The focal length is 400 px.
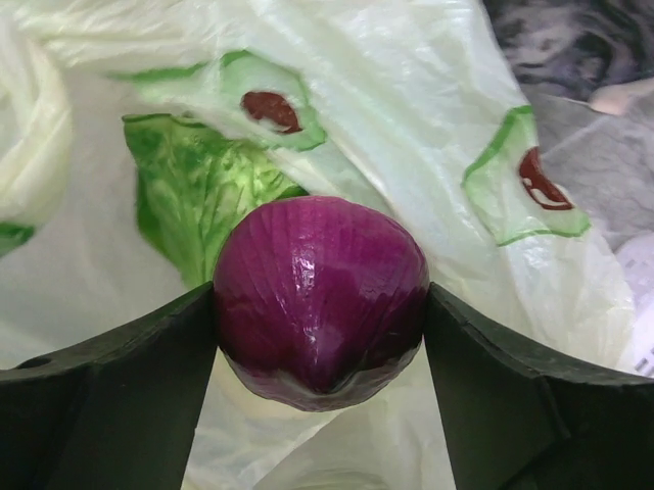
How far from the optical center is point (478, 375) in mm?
91

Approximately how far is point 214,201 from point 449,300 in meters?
0.089

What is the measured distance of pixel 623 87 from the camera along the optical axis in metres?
0.218

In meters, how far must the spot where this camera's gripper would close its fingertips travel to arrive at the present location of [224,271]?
0.044

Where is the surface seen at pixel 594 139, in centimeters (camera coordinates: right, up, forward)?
(16.7, 6.7, 25.6)

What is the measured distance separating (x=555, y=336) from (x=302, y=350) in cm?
7.3

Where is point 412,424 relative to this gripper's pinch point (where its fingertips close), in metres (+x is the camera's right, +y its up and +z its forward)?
(0.060, -0.109, 0.132)

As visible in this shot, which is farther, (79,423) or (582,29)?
(582,29)

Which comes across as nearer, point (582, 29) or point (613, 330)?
point (613, 330)

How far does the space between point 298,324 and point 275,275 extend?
0.014 meters

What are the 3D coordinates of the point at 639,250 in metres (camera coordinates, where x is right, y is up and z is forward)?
(0.200, -0.005, 0.262)

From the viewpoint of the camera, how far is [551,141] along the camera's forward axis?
10.06 inches

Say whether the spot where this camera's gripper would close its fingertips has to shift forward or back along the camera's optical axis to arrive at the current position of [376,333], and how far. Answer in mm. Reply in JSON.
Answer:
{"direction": "back", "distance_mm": 42}

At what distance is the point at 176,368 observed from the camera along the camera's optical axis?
0.107 metres

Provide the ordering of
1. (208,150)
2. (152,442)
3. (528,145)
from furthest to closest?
(208,150)
(528,145)
(152,442)

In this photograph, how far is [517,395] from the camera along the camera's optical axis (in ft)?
0.235

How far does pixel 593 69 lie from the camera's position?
236 millimetres

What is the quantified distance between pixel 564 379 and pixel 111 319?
0.252 meters

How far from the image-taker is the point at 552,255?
0.380 ft

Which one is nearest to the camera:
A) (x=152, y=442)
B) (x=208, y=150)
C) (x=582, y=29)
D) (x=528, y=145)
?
(x=152, y=442)

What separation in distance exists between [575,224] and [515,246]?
1.7cm

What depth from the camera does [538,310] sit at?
4.61 inches

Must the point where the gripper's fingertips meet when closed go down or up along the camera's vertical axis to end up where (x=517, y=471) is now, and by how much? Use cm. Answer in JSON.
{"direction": "down", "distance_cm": 2.4}

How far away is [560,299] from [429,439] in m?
0.206

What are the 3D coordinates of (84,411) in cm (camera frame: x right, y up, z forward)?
(-4.4, -2.9, 6.9)

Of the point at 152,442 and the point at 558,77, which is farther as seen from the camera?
the point at 558,77

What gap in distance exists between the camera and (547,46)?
22.5 cm
